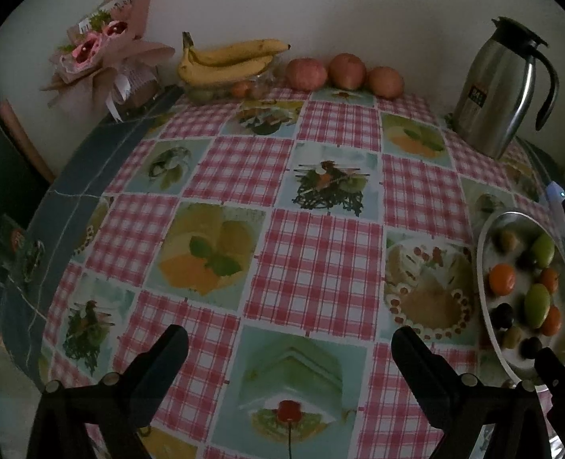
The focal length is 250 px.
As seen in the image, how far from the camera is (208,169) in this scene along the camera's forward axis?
1.056ft

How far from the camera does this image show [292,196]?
284 millimetres

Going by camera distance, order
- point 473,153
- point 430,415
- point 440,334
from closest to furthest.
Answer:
point 430,415, point 440,334, point 473,153

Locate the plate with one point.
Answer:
(486,307)

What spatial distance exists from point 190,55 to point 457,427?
1.927ft

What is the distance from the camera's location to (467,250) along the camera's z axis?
22.9cm

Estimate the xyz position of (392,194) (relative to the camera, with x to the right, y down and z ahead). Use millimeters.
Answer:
(132, -45, 276)

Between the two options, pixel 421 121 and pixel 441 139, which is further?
pixel 421 121

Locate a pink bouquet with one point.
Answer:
[99, 59]

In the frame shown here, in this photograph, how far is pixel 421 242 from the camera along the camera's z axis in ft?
0.79

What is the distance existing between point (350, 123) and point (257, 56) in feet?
0.77

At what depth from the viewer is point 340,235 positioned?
252mm

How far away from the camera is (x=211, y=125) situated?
0.38 meters

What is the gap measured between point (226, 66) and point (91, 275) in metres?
0.43

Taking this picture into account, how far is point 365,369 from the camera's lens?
0.585ft

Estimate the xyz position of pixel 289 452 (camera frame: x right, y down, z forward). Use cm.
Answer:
(0.5, 18.3, 14.0)

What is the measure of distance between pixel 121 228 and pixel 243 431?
285 millimetres

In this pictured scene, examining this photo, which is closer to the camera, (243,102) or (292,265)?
(292,265)

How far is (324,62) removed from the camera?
428 millimetres
